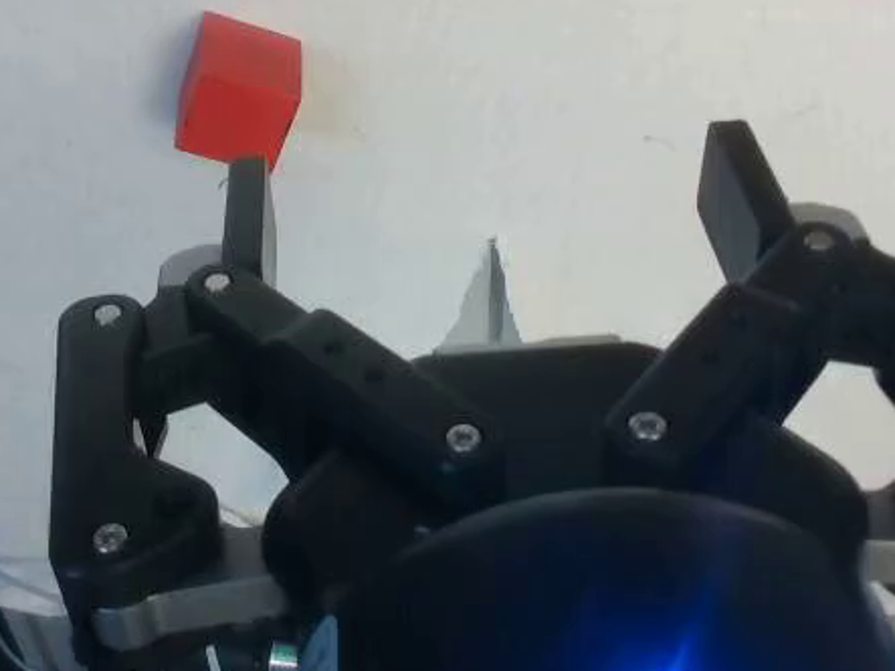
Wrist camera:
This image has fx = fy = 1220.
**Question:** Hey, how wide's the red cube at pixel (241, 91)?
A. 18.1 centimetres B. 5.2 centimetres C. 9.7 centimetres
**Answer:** B

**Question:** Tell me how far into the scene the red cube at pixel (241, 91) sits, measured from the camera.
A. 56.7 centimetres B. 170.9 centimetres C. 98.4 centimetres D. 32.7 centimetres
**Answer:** A

